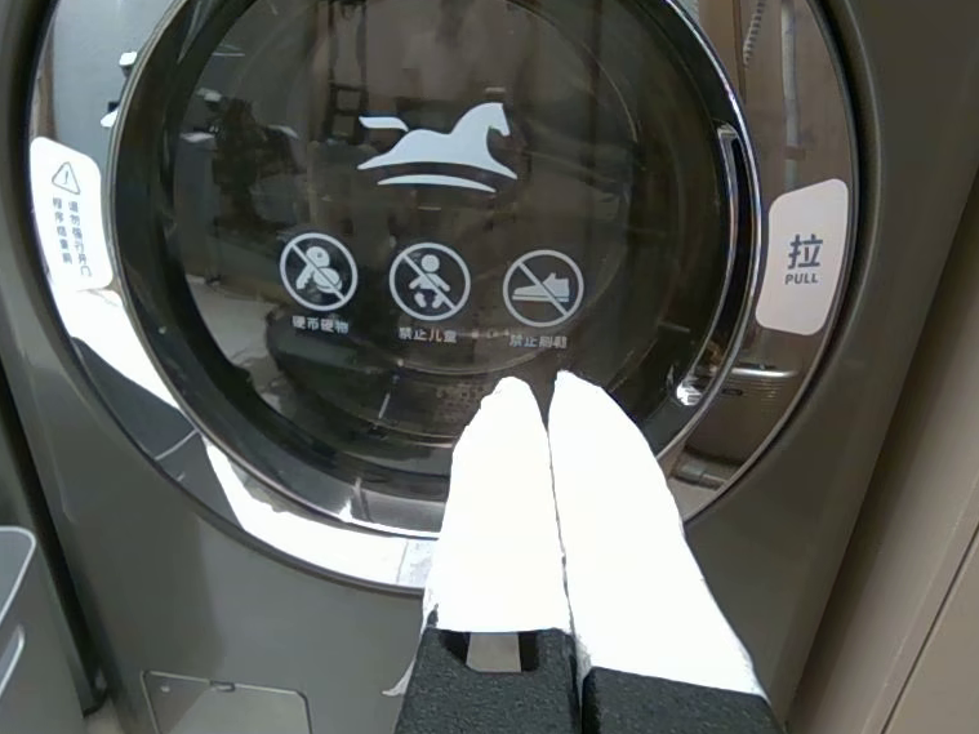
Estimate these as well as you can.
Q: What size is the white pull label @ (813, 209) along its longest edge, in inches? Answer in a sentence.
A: The true length of the white pull label @ (813, 209), not its pixel size, is 3.7 inches.
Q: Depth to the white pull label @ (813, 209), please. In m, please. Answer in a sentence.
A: Along the camera's viewing axis, the white pull label @ (813, 209) is 0.508 metres out.
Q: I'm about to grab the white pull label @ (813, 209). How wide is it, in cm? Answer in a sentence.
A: The width of the white pull label @ (813, 209) is 4.9 centimetres.
